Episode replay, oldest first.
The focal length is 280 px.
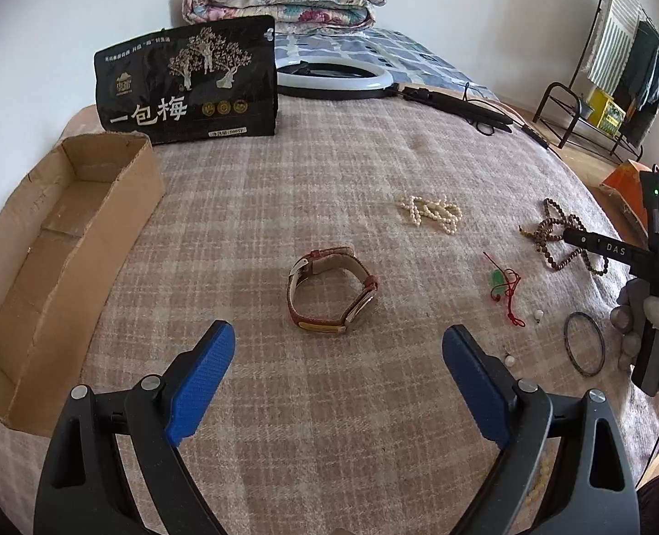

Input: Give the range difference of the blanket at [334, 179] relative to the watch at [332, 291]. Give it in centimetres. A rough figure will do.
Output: approx. 7 cm
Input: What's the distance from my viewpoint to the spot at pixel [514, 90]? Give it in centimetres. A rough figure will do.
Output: approx. 140 cm
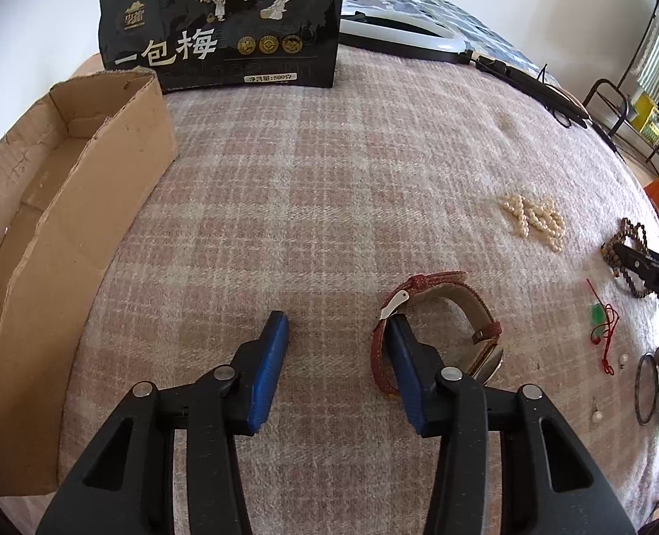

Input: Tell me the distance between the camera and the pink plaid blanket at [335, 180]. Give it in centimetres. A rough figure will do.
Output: approx. 16 cm
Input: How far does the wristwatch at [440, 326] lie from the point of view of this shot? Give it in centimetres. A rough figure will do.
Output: approx. 13 cm
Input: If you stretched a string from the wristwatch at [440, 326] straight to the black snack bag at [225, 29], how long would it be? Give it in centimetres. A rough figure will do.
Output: approx. 27 cm
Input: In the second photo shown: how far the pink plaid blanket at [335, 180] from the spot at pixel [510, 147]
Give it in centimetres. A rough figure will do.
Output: approx. 18 cm
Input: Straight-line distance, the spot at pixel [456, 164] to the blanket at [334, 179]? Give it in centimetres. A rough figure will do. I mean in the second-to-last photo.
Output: approx. 16 cm
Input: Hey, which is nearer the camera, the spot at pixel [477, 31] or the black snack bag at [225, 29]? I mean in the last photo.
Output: the black snack bag at [225, 29]
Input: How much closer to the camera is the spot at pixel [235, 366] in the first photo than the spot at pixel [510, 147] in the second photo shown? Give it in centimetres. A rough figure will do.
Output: 4 cm
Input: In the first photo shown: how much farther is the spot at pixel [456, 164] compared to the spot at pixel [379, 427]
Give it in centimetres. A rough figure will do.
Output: approx. 16 cm
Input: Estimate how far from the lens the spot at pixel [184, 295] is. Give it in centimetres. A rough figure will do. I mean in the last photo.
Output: approx. 12 cm
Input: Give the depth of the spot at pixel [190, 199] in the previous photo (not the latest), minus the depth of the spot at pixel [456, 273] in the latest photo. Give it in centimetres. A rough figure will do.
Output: 11 cm
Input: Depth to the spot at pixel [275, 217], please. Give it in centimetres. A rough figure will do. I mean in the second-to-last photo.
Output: approx. 23 cm
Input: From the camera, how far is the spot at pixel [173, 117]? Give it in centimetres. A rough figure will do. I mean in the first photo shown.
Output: approx. 26 cm
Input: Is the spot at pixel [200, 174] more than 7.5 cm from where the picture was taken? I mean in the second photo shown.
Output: yes
